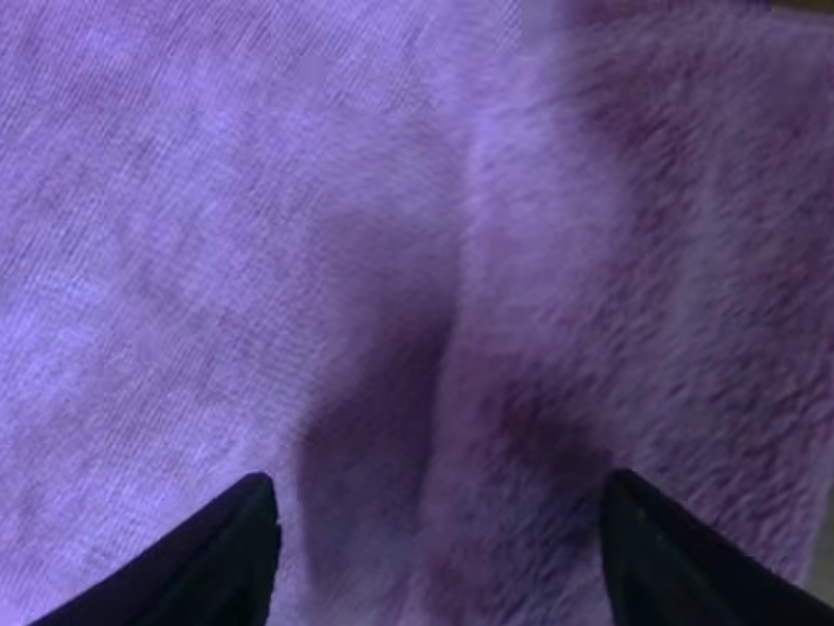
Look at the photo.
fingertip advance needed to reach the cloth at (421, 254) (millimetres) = 36
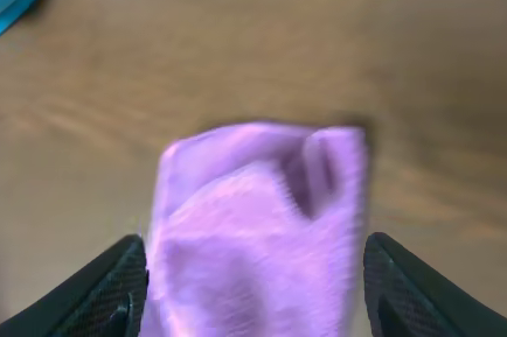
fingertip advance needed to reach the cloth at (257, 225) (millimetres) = 129
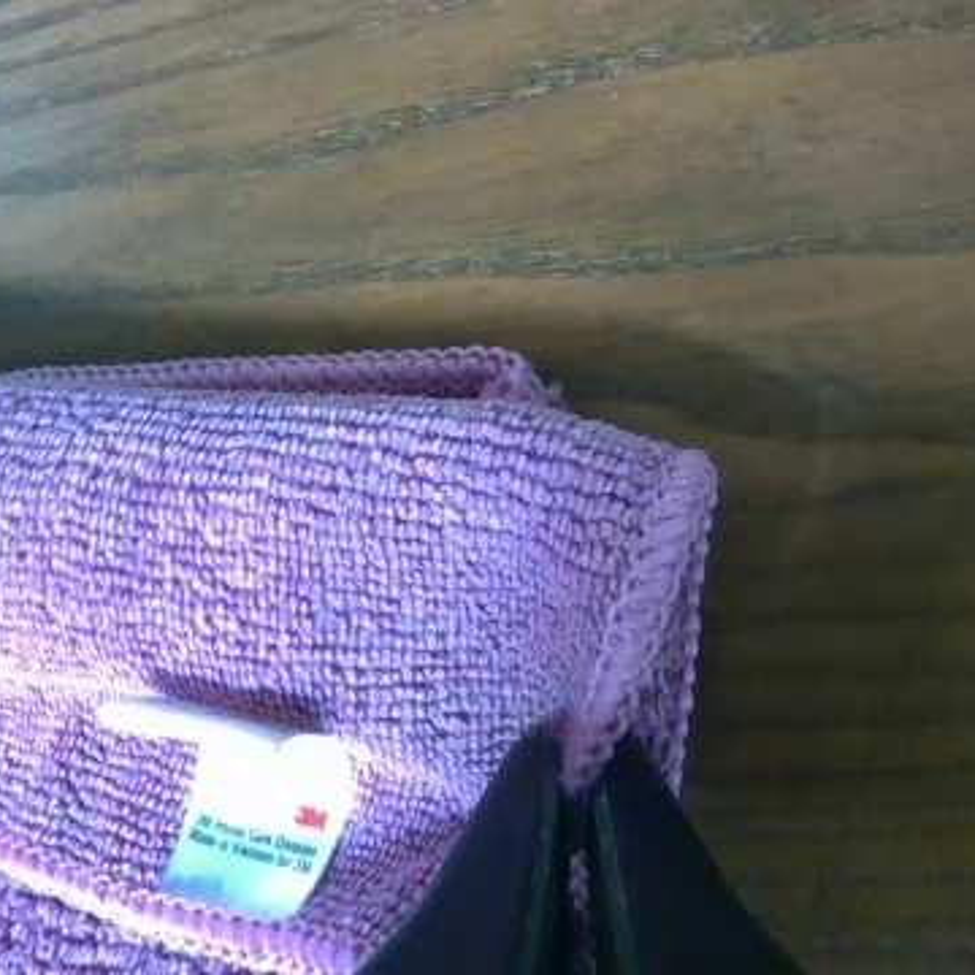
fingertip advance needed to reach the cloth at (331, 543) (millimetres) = 15
